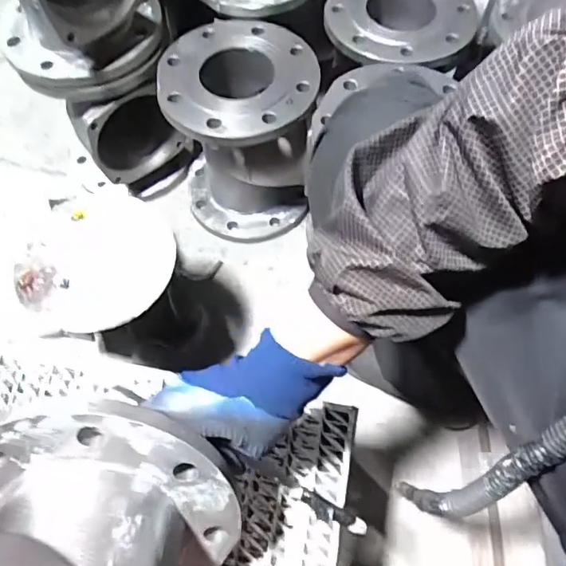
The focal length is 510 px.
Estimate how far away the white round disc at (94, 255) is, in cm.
55.8
